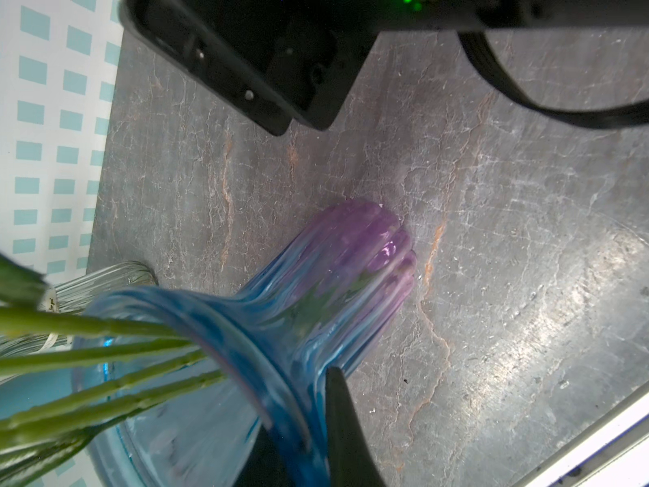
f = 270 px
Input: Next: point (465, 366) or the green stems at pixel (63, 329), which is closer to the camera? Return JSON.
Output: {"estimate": "green stems at pixel (63, 329)"}
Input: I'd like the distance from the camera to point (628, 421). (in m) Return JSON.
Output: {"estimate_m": 0.210}
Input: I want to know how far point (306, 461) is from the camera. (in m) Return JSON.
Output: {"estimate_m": 0.069}
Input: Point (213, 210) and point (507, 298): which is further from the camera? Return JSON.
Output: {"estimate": "point (213, 210)"}
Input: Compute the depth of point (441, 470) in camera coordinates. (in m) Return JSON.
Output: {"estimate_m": 0.274}
